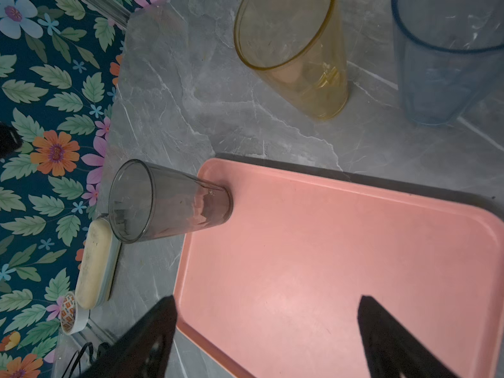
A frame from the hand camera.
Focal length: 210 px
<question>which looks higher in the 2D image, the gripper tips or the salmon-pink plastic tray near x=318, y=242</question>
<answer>the salmon-pink plastic tray near x=318, y=242</answer>
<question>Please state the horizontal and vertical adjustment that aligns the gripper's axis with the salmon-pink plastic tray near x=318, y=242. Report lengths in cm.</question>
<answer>right by 6.9 cm, then down by 8.7 cm</answer>
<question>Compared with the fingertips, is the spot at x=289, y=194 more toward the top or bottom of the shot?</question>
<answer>top</answer>
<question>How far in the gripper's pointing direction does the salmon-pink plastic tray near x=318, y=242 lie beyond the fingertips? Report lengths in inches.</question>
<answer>5.7 in</answer>
